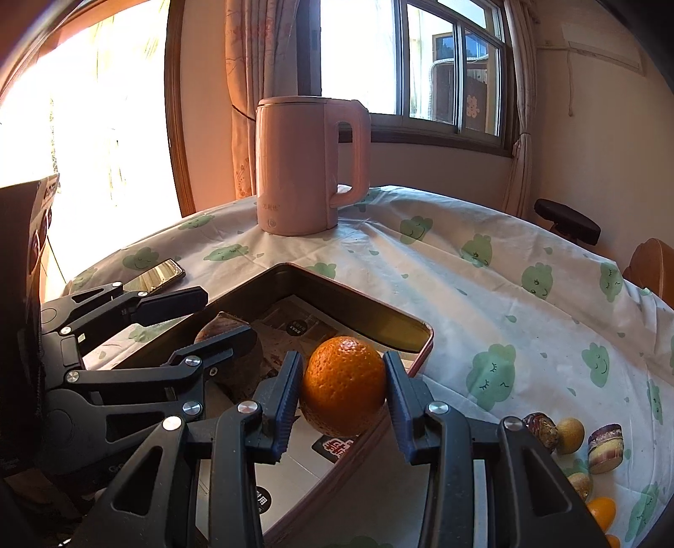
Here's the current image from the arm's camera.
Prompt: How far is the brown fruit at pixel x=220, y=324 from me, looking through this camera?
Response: around 6.0 inches

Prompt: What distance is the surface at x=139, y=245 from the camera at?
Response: around 12.6 inches

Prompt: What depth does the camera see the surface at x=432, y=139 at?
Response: around 48.3 inches

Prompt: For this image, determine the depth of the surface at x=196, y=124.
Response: around 28.4 inches

